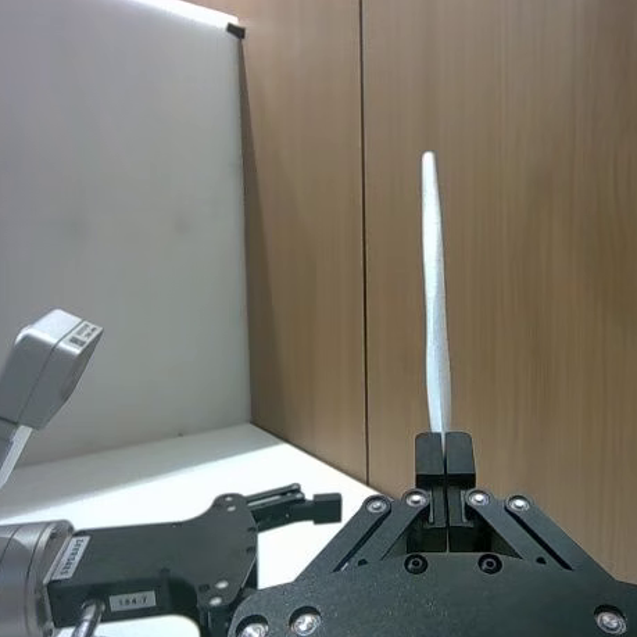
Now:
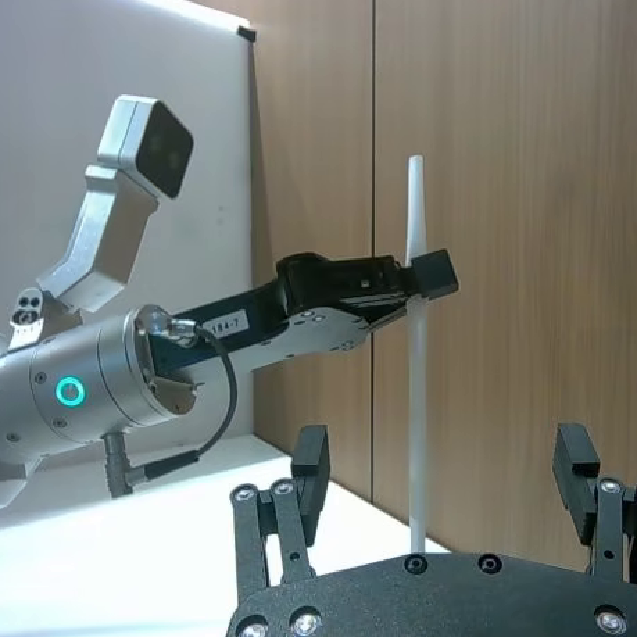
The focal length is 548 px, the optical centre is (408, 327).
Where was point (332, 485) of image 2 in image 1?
[329, 468]
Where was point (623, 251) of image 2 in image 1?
[599, 240]
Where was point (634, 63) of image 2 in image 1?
[607, 62]
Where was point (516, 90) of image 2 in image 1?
[498, 87]
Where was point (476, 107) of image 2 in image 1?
[460, 103]
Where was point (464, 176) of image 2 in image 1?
[450, 170]
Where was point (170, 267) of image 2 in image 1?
[166, 260]
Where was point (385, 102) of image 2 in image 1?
[373, 97]
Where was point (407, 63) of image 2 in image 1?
[394, 60]
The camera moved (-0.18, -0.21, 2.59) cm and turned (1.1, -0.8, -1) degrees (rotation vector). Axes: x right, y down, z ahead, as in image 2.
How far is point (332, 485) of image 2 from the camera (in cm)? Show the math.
Match in image 1: (329, 468)
Lens distortion: small
Corrected for the turn = (329, 468) rotated by (-1.1, 0.8, 1) degrees = (334, 478)
Disparity in y = 478 − 485 = -7 px, too small to triangulate
Depth by eye ≈ 71.5 cm
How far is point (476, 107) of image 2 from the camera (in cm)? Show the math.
Match in image 1: (460, 103)
Lens distortion: small
Corrected for the turn = (460, 103) rotated by (-1.1, 0.8, 1) degrees = (471, 116)
Disparity in y = 116 − 107 = 9 px, too small to triangulate
Depth by eye ≈ 48.6 cm
